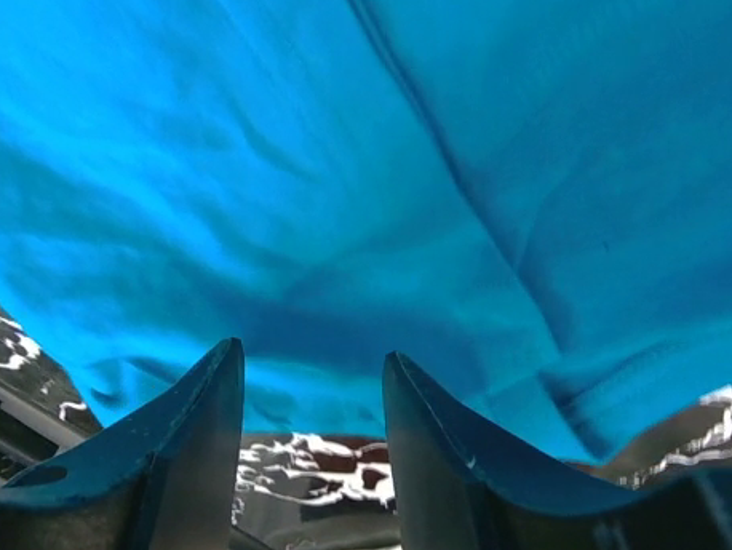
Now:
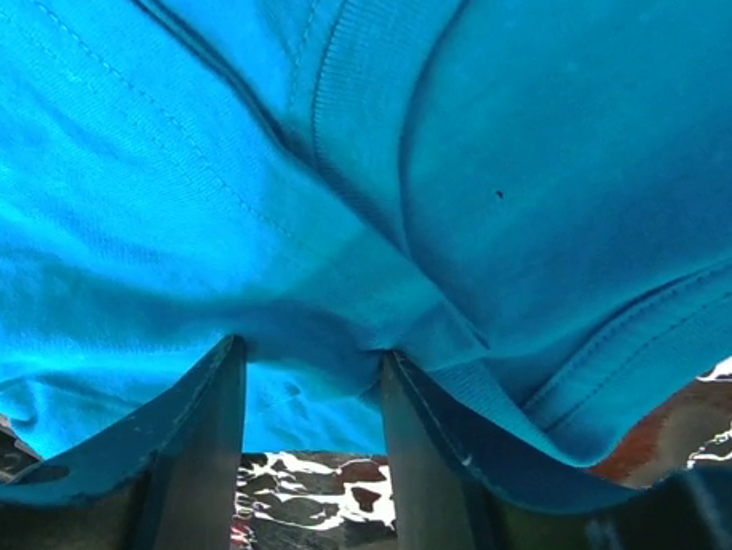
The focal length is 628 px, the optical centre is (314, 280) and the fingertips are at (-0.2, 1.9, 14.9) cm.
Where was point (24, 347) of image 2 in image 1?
[138, 334]
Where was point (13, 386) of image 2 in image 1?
[109, 364]
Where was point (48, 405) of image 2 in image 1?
[137, 387]
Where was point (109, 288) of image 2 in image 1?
[226, 288]
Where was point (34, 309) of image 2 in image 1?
[153, 299]
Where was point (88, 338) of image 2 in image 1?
[199, 333]
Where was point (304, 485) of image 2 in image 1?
[318, 463]
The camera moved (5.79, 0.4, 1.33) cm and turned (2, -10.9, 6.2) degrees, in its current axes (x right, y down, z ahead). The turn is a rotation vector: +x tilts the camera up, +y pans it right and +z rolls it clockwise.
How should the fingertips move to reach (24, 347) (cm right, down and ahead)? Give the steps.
Match in image 1: (138, 334)
Lens distortion: small
Without the rotation = (138, 334) rotated by (-2, 10.9, -6.2) degrees = (269, 366)
Parallax in x = 269 - 24 = 245 px
Pixels from centre = 269 - 314 = -45 px
Depth = (focal length * move right - pixels from centre * move ahead) / parallax = (628 * 5.79 - (-45) * 1.33) / 245 = (3636.12 - (-59.85)) / 245 = 3695.97 / 245 = 15.1 cm
Right of the camera = (x - centre x) * depth / focal length = (24 - 314) * 15.1 / 628 = -7.0 cm
Down from the camera = (y - centre y) * depth / focal length = (347 - 280) * 15.1 / 628 = 1.6 cm
Offset = (right, down, depth) - fingertips = (-7.0, 1.6, 15.1) - (-0.2, 1.9, 14.9) = (-6.8, -0.3, 0.2) cm
Would closing now pinch that exact spot? no
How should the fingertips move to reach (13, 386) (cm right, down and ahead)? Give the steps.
Match in image 1: (109, 364)
Lens distortion: small
Without the rotation = (109, 364) rotated by (-2, 10.9, -6.2) degrees = (245, 397)
Parallax in x = 245 - 13 = 232 px
Pixels from centre = 245 - 314 = -69 px
Depth = (focal length * move right - pixels from centre * move ahead) / parallax = (628 * 5.79 - (-69) * 1.33) / 232 = (3636.12 - (-91.77)) / 232 = 3727.89 / 232 = 16.1 cm
Right of the camera = (x - centre x) * depth / focal length = (13 - 314) * 16.1 / 628 = -7.7 cm
Down from the camera = (y - centre y) * depth / focal length = (386 - 280) * 16.1 / 628 = 2.7 cm
Offset = (right, down, depth) - fingertips = (-7.7, 2.7, 16.1) - (-0.2, 1.9, 14.9) = (-7.5, 0.8, 1.2) cm
Would closing now pinch that exact spot? no
